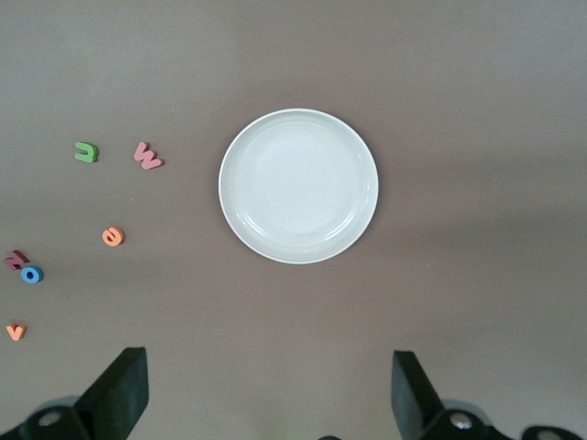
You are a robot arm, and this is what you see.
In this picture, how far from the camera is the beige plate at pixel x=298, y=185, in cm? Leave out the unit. 53.7
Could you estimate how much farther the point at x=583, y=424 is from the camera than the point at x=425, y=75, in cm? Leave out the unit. 14.3
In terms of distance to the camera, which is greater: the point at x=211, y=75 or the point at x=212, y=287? point at x=212, y=287
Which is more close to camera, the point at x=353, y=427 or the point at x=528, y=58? point at x=528, y=58
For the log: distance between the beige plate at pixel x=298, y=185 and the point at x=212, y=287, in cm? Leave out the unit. 19.4
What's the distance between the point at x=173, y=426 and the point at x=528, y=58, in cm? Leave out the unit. 72.8
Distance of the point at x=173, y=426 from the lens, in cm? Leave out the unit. 67.3
